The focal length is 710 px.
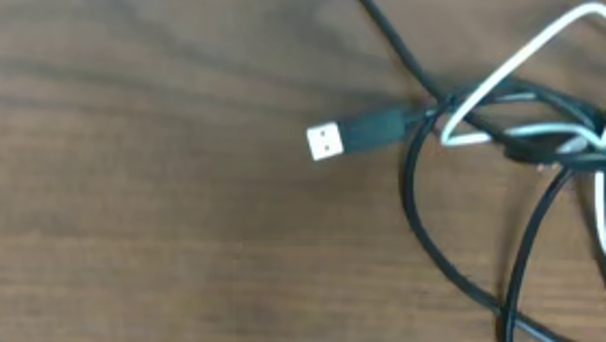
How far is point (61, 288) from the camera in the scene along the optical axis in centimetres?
27.8

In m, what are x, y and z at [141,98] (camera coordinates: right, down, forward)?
(-0.069, -0.030, 0.313)

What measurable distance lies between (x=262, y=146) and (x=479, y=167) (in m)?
0.10

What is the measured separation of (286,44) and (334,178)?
69mm

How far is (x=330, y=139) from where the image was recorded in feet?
0.98

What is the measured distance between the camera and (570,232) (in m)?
0.30

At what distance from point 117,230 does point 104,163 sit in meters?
0.03

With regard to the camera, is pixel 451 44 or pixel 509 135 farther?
pixel 451 44

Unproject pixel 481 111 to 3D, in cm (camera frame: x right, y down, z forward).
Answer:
(8.2, -2.7, 31.8)

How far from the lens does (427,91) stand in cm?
32.1

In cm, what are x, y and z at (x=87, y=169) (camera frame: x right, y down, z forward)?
(-8.8, 0.0, 29.8)

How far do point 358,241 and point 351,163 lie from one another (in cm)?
3.5

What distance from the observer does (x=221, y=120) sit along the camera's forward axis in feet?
1.02

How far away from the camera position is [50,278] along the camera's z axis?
0.916 feet

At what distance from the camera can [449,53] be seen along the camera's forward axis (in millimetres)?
330

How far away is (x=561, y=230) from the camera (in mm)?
296

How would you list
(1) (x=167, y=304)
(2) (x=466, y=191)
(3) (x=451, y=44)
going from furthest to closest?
(3) (x=451, y=44) > (2) (x=466, y=191) > (1) (x=167, y=304)

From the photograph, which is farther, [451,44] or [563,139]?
[451,44]

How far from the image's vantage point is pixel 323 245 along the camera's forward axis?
0.29 metres

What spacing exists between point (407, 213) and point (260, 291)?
7.0 cm

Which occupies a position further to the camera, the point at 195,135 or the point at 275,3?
the point at 275,3

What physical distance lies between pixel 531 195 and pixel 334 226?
0.289ft

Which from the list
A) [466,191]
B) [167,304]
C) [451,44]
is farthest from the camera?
[451,44]
